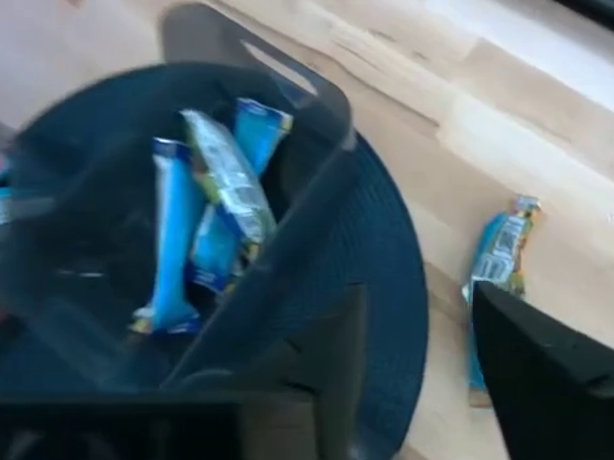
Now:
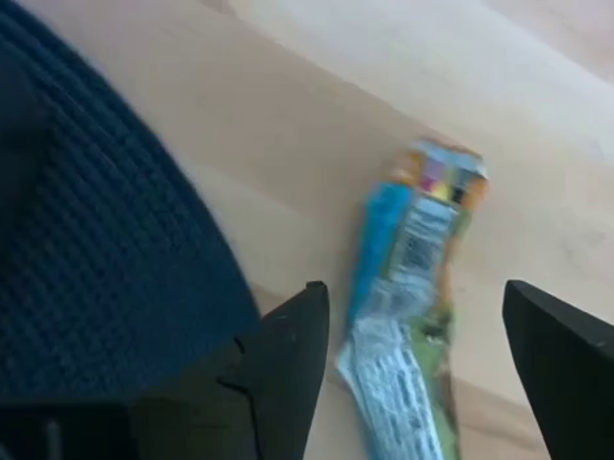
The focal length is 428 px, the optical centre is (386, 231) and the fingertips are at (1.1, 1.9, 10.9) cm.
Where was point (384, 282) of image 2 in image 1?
[490, 255]
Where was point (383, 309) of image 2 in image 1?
[487, 269]
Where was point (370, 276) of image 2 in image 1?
[484, 252]
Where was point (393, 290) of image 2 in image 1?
[493, 260]
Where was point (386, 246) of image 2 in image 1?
[493, 237]
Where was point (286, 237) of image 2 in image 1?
[444, 237]
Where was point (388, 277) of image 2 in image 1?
[492, 252]
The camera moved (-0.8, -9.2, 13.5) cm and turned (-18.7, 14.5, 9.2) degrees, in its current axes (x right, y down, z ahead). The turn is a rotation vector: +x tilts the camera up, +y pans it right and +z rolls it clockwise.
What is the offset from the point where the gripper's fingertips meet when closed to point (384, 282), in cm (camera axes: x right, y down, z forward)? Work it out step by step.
Same point in image 1: (490, 255)
Lens distortion: small
Corrected for the turn = (490, 255) rotated by (18.7, -14.5, -9.2) degrees = (372, 105)
Disparity in y = 105 - 282 = -177 px
Pixels from centre = 105 - 231 = -126 px
Depth = (focal length * move down - pixels from centre * move ahead) / disparity = (428 * (-9.2) - (-126) * 13.5) / (-177) = (-3937.6 - (-1701)) / (-177) = -2236.6 / (-177) = 12.6 cm
Right of the camera = (x - centre x) * depth / focal length = (384 - 386) * 12.6 / 428 = -0.1 cm
Down from the camera = (y - centre y) * depth / focal length = (282 - 231) * 12.6 / 428 = 1.5 cm
From the fingertips = (right, down, depth) - fingertips = (-0.1, 1.5, 12.6) - (1.1, 1.9, 10.9) = (-1.2, -0.4, 1.7) cm
Is that point where the fingertips would close? no
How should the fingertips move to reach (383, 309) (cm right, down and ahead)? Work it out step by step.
Same point in image 1: (487, 269)
Lens distortion: small
Corrected for the turn = (487, 269) rotated by (18.7, -14.5, -9.2) degrees = (371, 120)
Disparity in y = 120 - 309 = -189 px
Pixels from centre = 120 - 231 = -111 px
Depth = (focal length * move down - pixels from centre * move ahead) / disparity = (428 * (-9.2) - (-111) * 13.5) / (-189) = (-3937.6 - (-1498.5)) / (-189) = -2439.1 / (-189) = 12.9 cm
Right of the camera = (x - centre x) * depth / focal length = (383 - 386) * 12.9 / 428 = -0.1 cm
Down from the camera = (y - centre y) * depth / focal length = (309 - 231) * 12.9 / 428 = 2.4 cm
From the fingertips = (right, down, depth) - fingertips = (-0.1, 2.4, 12.9) - (1.1, 1.9, 10.9) = (-1.2, 0.5, 2.0) cm
Is that point where the fingertips would close? no
